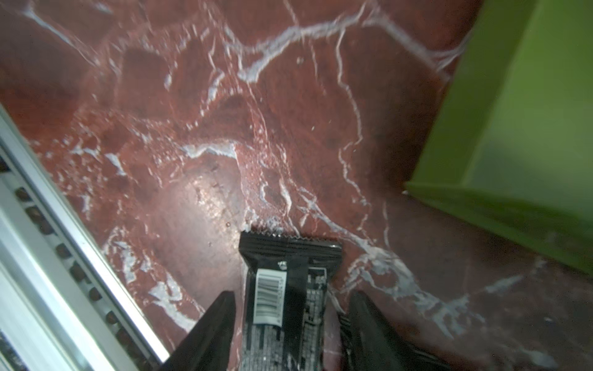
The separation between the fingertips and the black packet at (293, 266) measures 0.6 in.
